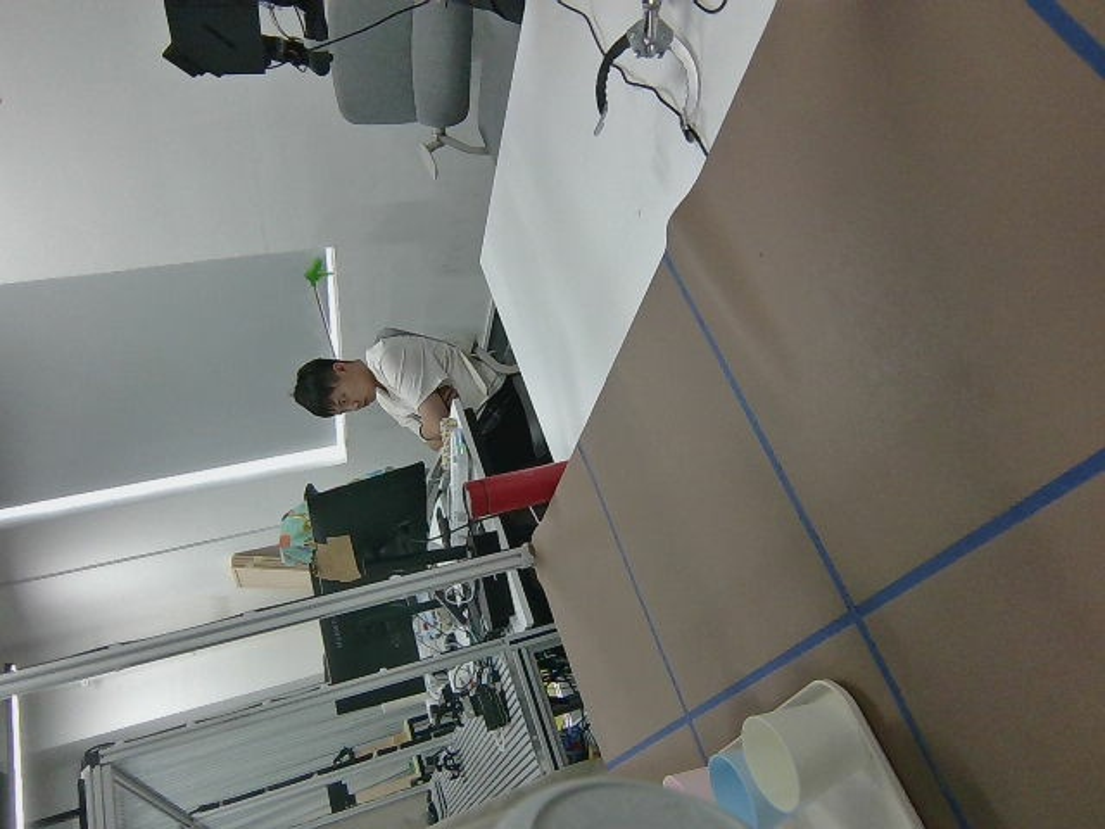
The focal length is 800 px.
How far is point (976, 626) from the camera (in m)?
0.534
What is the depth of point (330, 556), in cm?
218.6
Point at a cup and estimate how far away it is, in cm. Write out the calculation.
Location: (807, 746)
Edge pixels: (752, 773), (855, 721)
Apparent span = sqrt((855 - 752)^2 + (773 - 721)^2) = 115 px
Actual span ≈ 9.9 cm
Depth = focal length * actual span / apparent span = 800 * 9.9 / 115 = 68.9 cm
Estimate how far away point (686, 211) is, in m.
0.767
